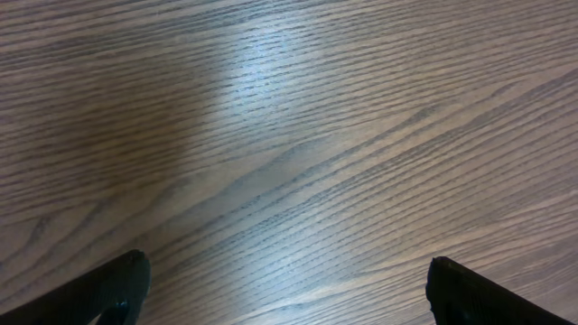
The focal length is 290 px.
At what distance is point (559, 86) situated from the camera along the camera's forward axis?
24.2 centimetres

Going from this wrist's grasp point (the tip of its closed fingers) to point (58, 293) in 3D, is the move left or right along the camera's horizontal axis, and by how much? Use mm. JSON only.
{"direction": "left", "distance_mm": 50}

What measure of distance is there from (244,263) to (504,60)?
251 mm

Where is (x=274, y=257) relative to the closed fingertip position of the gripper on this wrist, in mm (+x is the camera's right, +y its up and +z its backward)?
(-11, -37, -125)

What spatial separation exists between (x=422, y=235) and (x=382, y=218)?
0.044 m

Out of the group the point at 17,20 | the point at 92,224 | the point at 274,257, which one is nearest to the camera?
the point at 17,20

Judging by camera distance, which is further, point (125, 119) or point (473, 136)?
point (473, 136)

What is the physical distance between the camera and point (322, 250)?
0.229 m

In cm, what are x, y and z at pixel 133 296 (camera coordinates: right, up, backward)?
(-4.6, -3.9, -8.6)

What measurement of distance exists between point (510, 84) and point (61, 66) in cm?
30.9

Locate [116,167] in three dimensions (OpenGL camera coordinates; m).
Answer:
(-0.107, -0.002, -0.179)

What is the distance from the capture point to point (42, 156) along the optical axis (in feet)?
0.551

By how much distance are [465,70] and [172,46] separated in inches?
8.10

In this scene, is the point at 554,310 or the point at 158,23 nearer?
the point at 158,23

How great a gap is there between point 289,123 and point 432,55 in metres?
0.114

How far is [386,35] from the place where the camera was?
19.7 centimetres

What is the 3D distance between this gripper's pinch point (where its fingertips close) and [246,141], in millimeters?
113

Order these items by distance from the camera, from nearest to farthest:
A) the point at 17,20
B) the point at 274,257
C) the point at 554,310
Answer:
1. the point at 17,20
2. the point at 274,257
3. the point at 554,310

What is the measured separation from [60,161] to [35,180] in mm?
18

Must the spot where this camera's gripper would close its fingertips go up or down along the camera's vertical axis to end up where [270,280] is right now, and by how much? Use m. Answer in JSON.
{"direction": "down", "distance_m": 0.056}

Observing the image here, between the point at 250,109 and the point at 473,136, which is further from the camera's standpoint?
the point at 473,136

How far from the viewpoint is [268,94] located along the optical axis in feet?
0.619

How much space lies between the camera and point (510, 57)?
0.224 meters

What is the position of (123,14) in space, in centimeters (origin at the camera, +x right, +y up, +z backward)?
(-9.2, 8.2, -16.0)

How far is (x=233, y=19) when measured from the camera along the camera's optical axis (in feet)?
0.568

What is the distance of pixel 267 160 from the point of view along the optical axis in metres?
0.200

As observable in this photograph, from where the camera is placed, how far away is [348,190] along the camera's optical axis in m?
0.221
